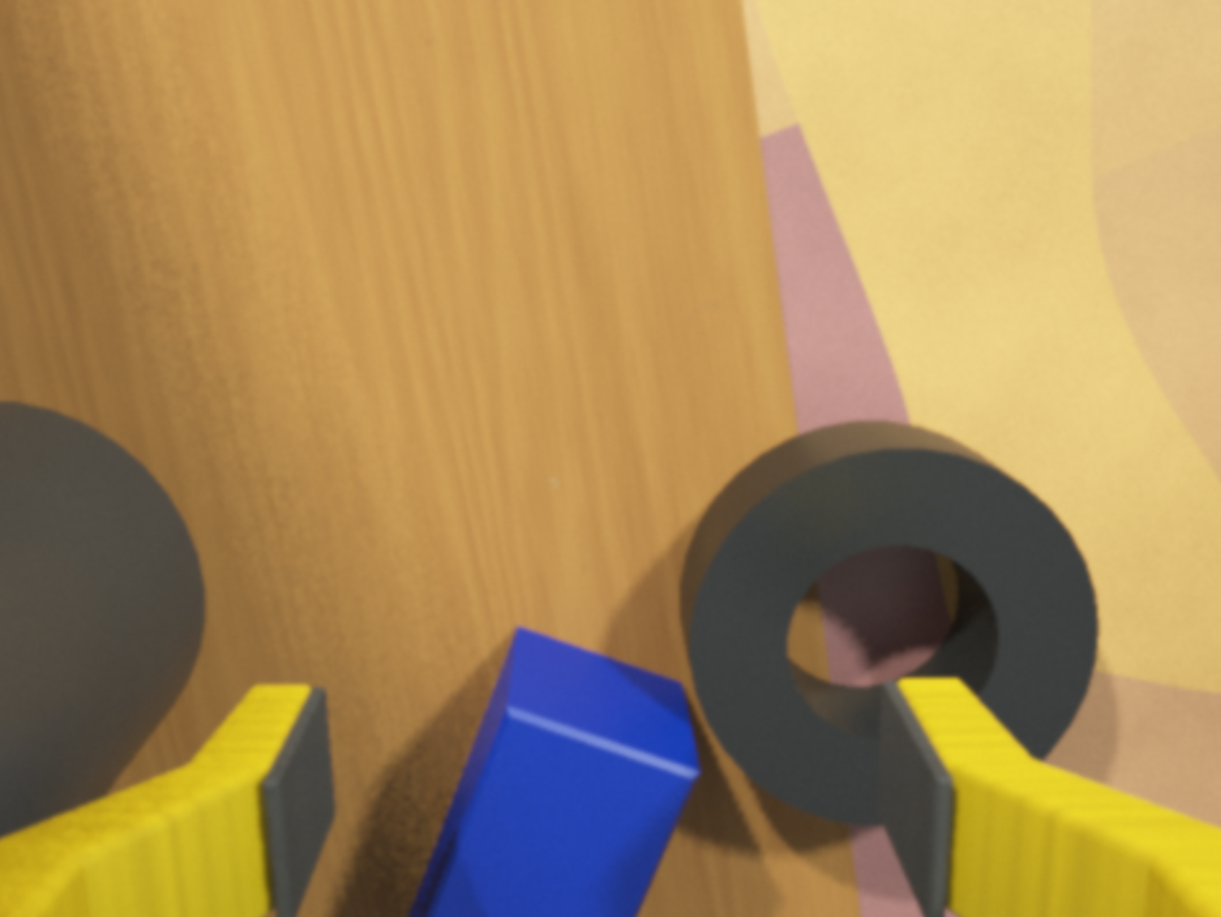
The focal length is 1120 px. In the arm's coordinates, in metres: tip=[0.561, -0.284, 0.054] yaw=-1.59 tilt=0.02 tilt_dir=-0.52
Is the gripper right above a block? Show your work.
Block: at (545, 844)
Spot straight below the gripper: (596, 598)
Offset right in the image ≈ -0.008 m
Offset up in the image ≈ -0.026 m
Image right, in the arm's axes = (cos(yaw), sin(yaw)) = (cos(-1.59), sin(-1.59)) = (-0.019, -1.000)
Image up, in the arm's axes = (-sin(yaw), cos(yaw)) = (1.000, -0.019)
Move = offset right × image right + offset up × image up = -0.008 × (-0.019, -1.000) + (-0.026) × (1.000, -0.019) = (-0.026, 0.008) m
New position = tip + move = (0.561, -0.284) + (-0.026, 0.008) = (0.535, -0.276) m
Distance to move = √((-0.026)² + 0.008²) = 0.027 m
Lined up (within 0.02 m)? 0.027 ≥ 0.02, so no
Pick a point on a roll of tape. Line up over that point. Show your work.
Roll of tape: at (846, 509)
Spot straight below the gripper: (596, 598)
Offset right in the image ≈ 0.038 m
Offset up in the image ≈ 0.021 m
Image right, in the arm's axes = (cos(yaw), sin(yaw)) = (cos(-1.59), sin(-1.59)) = (-0.019, -1.000)
Image up, in the arm's axes = (-sin(yaw), cos(yaw)) = (1.000, -0.019)
Move = offset right × image right + offset up × image up = 0.038 × (-0.019, -1.000) + 0.021 × (1.000, -0.019) = (0.020, -0.038) m
New position = tip + move = (0.561, -0.284) + (0.020, -0.038) = (0.581, -0.322) m
Distance to move = √(0.020² + (-0.038)²) = 0.043 m
Lined up before moving (within 0.02 m)? 0.043 ≥ 0.02, so no
